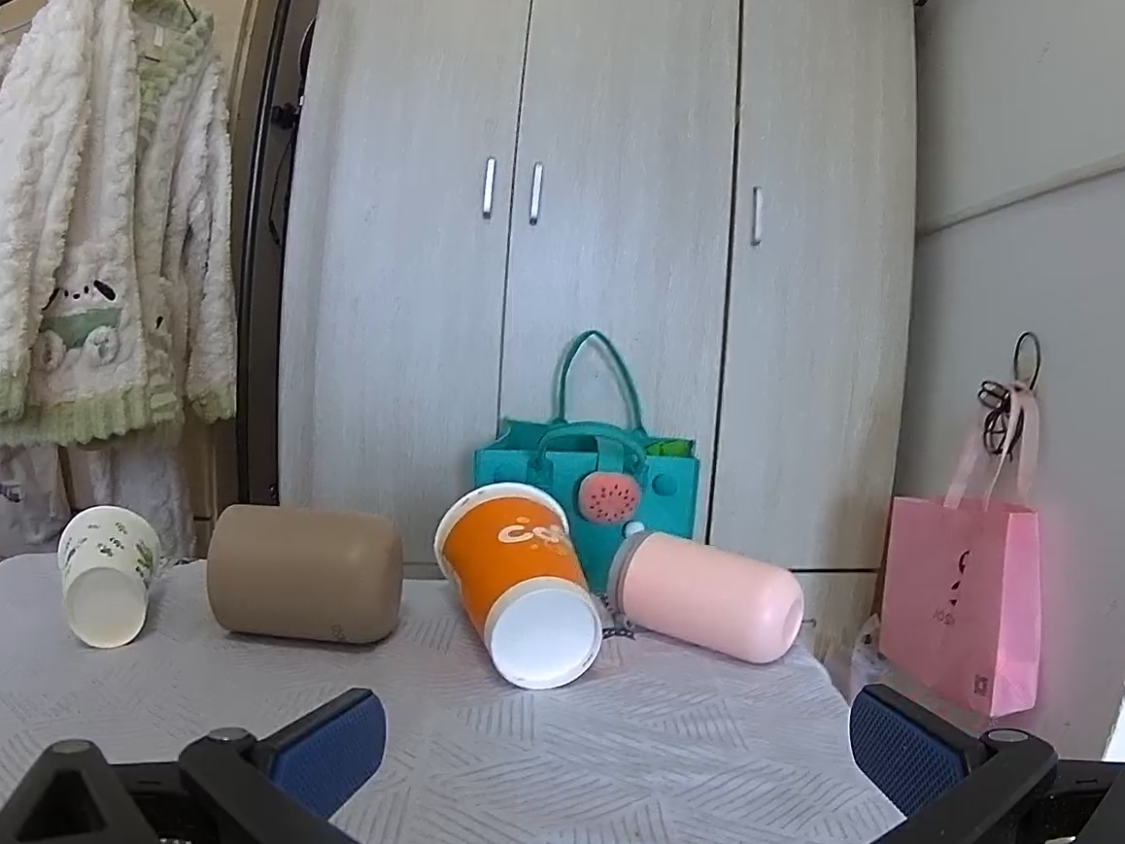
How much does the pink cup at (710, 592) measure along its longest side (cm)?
12 cm
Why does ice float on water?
Ice floats because it is less dense than liquid water.
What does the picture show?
Several cups and cup-like containers lie on a cloth-covered surface between two gripper fingers, with a wardrobe, bags and fluffy clothing behind.
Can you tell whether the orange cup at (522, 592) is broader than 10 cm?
no
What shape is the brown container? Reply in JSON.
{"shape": "cylinder"}
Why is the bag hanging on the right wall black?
It's pink, not black.
